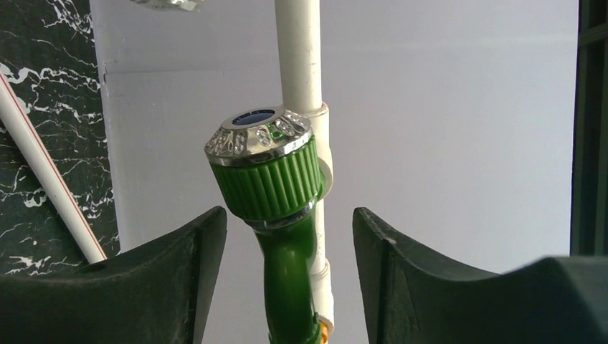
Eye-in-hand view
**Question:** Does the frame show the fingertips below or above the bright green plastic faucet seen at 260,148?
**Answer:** below

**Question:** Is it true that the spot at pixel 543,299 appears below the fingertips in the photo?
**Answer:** yes

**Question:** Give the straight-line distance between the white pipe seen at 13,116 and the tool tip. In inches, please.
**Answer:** 16.9

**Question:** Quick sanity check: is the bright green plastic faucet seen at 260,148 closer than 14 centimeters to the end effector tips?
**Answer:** yes

